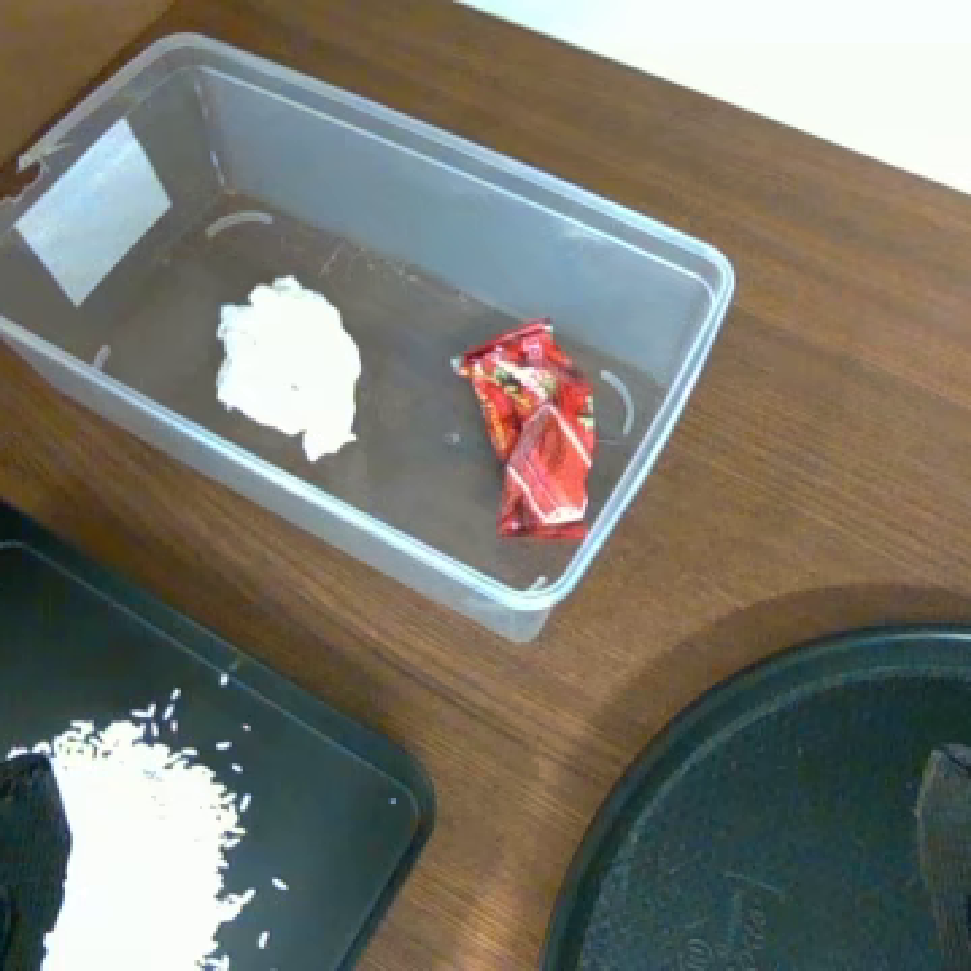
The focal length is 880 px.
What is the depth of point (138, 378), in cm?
46.3
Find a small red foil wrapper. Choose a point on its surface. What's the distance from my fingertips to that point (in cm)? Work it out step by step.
Where the fingertips would meet: at (491, 797), depth: about 9.5 cm
Small red foil wrapper: at (530, 381), depth: about 42.8 cm
Ahead = object depth - fingertip depth = 42.8 - 9.5 = 33.3 cm
Right of the fingertips: about 1.5 cm
Down from the fingertips: about -8.5 cm
Total distance = sqrt(ahead^2 + right^2 + down^2) = sqrt(33.3^2 + 1.5^2 + (-8.5)^2) = 34.4 cm
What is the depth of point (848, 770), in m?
0.377
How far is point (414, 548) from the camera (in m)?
0.323
